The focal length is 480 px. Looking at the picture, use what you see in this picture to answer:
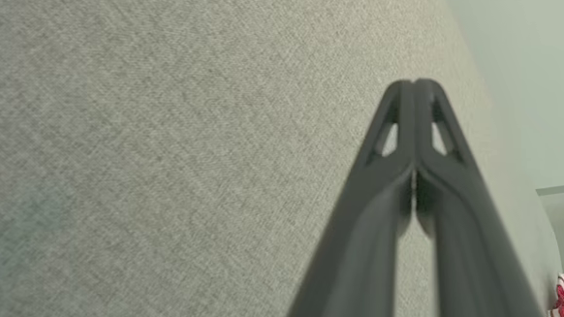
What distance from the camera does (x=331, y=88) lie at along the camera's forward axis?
238mm

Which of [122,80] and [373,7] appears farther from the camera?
[373,7]

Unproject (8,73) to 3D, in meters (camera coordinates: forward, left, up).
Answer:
(0.146, 0.074, 0.024)

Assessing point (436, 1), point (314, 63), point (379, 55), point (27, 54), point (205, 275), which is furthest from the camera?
point (436, 1)

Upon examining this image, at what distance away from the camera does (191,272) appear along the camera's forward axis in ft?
0.61

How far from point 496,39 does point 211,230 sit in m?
0.71

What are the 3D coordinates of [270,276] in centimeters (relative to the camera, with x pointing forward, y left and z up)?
(20.7, 0.3, -4.7)

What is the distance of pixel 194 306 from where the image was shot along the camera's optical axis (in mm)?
186

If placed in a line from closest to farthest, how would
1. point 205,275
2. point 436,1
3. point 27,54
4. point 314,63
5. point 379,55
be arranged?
point 27,54 → point 205,275 → point 314,63 → point 379,55 → point 436,1

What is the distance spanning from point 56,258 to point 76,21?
0.07 metres

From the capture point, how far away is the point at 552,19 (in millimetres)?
675

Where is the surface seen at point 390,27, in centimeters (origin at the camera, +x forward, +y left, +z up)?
(29.2, -6.8, 8.3)

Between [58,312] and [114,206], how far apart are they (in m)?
0.03

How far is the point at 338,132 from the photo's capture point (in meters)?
0.24

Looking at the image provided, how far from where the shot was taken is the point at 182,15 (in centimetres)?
18.0

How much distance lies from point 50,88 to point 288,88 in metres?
0.09

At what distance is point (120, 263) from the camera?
0.556 feet

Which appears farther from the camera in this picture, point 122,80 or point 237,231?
point 237,231

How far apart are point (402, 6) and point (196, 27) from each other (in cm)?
18.6

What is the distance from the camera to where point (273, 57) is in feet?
0.69

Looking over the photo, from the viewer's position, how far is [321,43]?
23.4cm

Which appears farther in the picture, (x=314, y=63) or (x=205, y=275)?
(x=314, y=63)

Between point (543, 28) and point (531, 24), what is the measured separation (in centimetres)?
2.0
